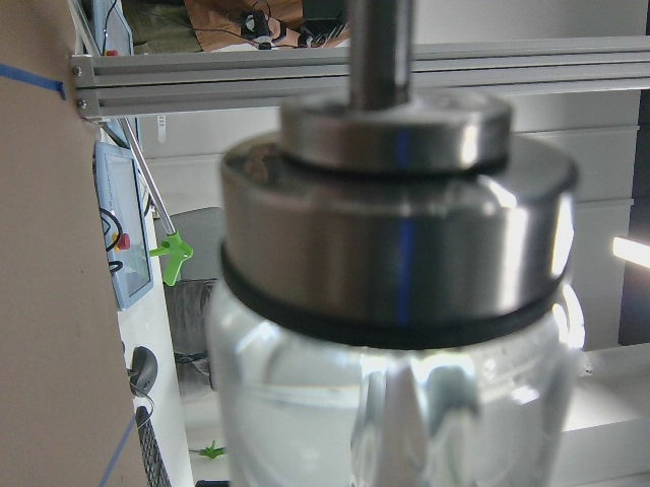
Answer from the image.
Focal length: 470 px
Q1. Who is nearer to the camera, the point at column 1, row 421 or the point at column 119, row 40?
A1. point at column 1, row 421

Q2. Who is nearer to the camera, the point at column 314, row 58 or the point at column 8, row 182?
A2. point at column 8, row 182

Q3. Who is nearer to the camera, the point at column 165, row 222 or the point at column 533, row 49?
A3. point at column 533, row 49

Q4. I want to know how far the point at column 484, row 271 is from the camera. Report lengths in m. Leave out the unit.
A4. 0.169

